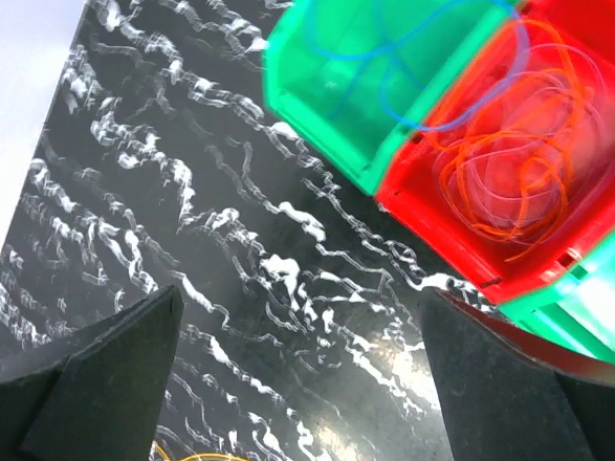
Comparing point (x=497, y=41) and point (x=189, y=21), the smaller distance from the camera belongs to point (x=497, y=41).
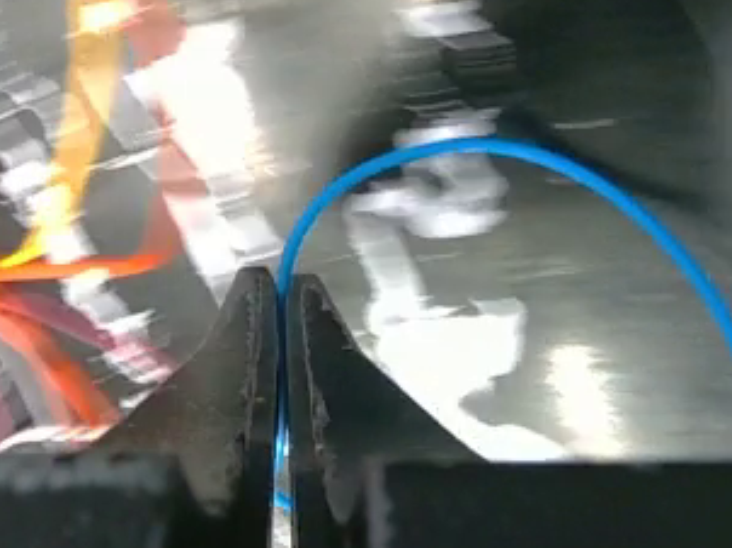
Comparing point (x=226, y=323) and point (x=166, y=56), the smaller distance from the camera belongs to point (x=226, y=323).
